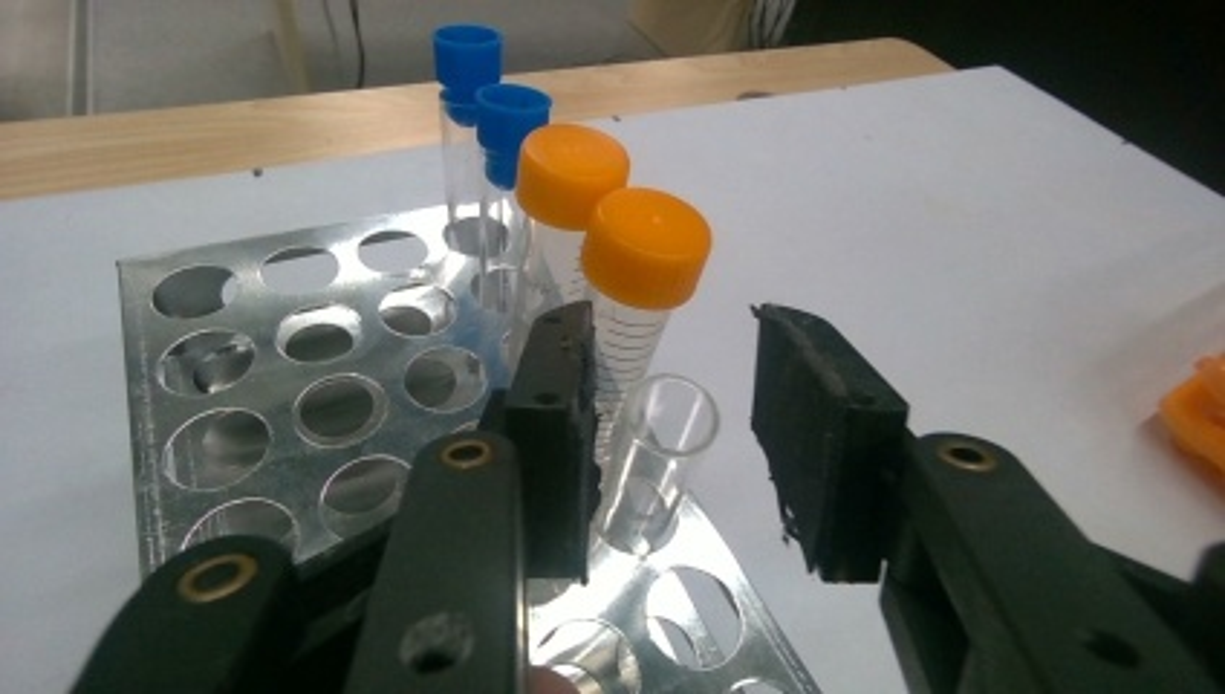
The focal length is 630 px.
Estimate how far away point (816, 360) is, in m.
0.087
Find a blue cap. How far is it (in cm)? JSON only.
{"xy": [512, 105], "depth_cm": 13.3}
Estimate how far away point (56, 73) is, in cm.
148.0
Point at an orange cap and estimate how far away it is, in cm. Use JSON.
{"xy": [648, 232], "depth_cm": 10.1}
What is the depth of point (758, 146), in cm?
39.0
